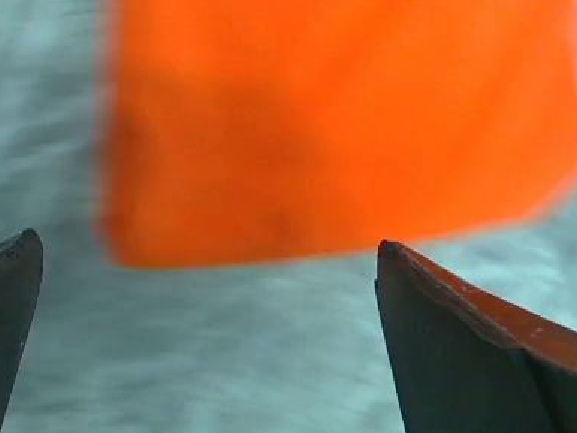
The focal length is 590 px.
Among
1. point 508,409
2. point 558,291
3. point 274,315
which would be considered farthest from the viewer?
point 558,291

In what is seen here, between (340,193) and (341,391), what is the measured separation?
95mm

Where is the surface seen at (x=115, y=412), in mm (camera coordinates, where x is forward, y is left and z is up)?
(215, 64, -73)

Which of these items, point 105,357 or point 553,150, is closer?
point 105,357

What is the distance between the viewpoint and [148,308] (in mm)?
211

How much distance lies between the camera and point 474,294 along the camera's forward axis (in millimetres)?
110

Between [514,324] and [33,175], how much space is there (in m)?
0.143

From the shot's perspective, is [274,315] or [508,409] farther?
[274,315]

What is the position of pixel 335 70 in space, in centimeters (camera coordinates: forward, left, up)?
(22.6, -1.8, 5.6)

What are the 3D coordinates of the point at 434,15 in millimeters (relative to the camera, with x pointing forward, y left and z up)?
(245, -60, 84)

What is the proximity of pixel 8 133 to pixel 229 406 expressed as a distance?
14.1 cm

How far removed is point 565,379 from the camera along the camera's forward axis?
0.070 meters

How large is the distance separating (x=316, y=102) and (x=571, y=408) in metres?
0.172

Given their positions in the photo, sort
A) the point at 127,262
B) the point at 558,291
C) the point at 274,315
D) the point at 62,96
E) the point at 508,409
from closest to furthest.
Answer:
the point at 508,409
the point at 62,96
the point at 127,262
the point at 274,315
the point at 558,291

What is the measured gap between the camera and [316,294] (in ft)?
0.829

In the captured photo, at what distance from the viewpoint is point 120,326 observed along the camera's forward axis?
0.206 m

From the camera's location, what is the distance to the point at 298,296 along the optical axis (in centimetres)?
24.8

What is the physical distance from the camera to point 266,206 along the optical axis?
0.746 feet

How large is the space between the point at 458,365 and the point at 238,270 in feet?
0.448

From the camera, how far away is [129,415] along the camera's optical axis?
218mm

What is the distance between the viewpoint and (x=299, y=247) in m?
0.241

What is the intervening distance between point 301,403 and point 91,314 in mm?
110
